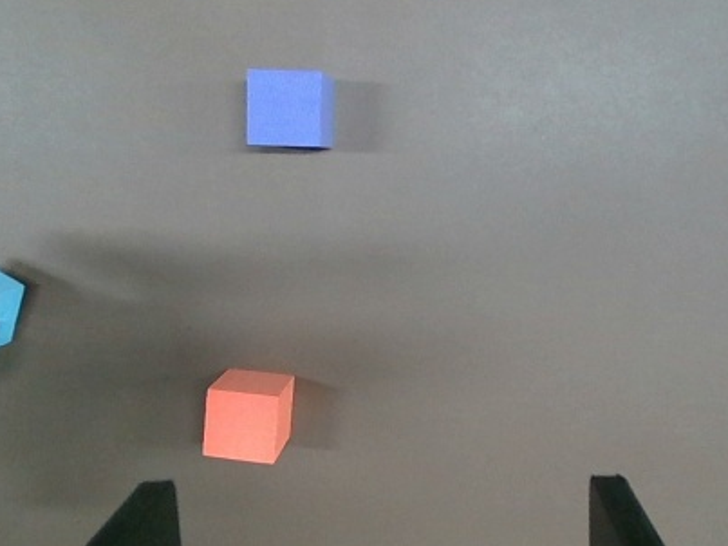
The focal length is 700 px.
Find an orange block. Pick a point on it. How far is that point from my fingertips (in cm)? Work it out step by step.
Where the fingertips would meet: at (384, 490), depth ≈ 16.4 cm
Orange block: at (248, 404), depth ≈ 58.5 cm
Ahead = object depth − fingertip depth = 58.5 − 16.4 = 42.1 cm
Right of the fingertips ≈ -14.2 cm
Down from the fingertips ≈ 8.1 cm
Straight-line distance = √(ahead² + right² + down²) = √(42.1² + (-14.2)² + 8.1²) = 45.2 cm
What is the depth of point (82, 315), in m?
0.644
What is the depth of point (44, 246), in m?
0.637
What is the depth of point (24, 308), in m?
0.645
